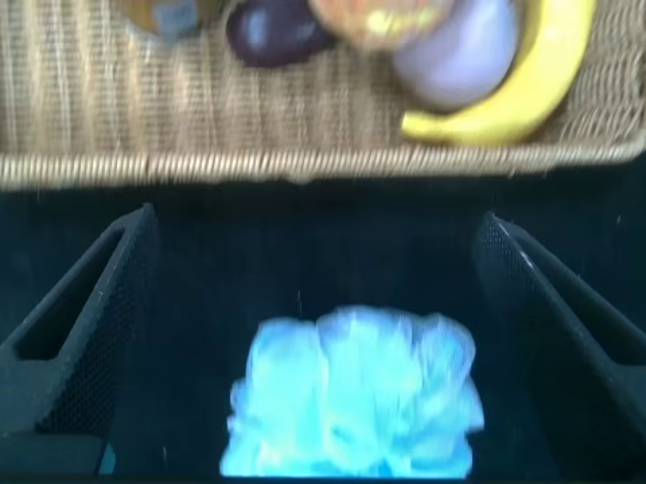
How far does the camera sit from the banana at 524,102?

approximately 26.1 cm

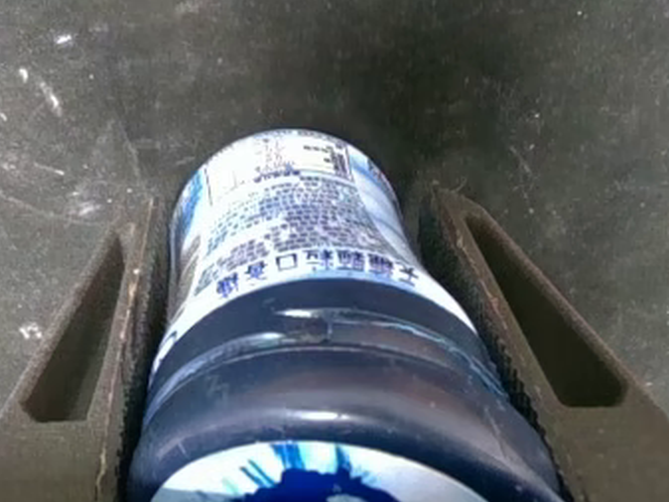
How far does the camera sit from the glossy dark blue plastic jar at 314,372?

approximately 6.8 cm

